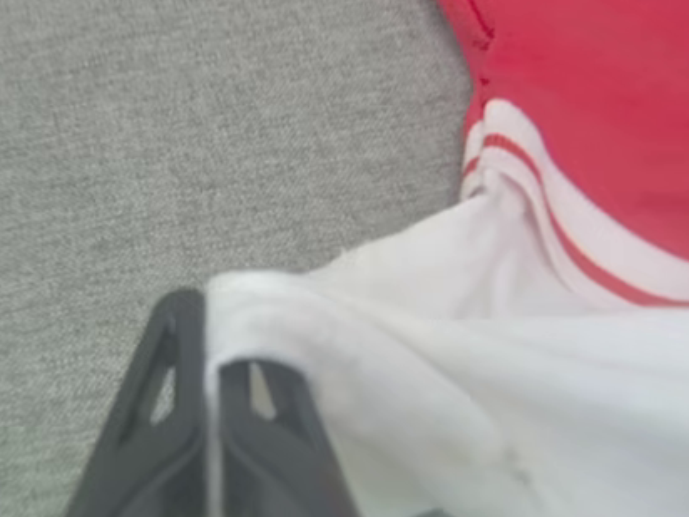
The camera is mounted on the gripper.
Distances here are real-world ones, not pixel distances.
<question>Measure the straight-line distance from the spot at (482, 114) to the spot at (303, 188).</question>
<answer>4.0 centimeters</answer>
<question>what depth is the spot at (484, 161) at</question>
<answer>16.4 centimeters</answer>
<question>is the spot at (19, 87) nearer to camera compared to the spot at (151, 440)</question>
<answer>No</answer>
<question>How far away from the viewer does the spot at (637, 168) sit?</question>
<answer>17.3 centimeters</answer>
